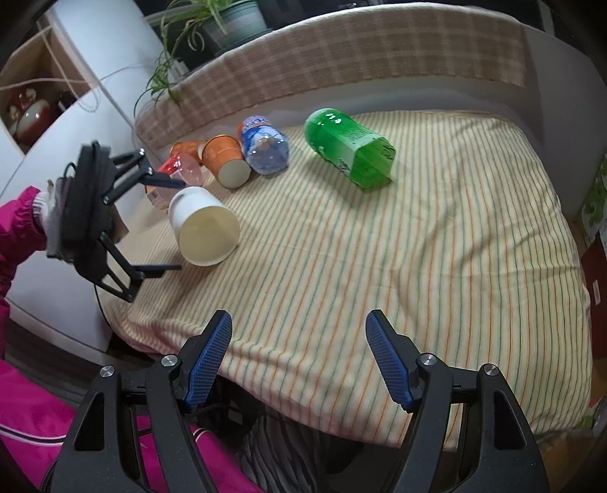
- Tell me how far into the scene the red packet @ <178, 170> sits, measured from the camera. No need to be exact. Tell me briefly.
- I'd estimate 0.34 meters.
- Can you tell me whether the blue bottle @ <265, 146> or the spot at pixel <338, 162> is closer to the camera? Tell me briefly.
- The closer one is the spot at pixel <338, 162>.
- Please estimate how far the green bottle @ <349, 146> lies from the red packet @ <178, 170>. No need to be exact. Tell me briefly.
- That's roughly 0.29 meters.
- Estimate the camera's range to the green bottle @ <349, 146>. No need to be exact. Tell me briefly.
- 0.21 meters.
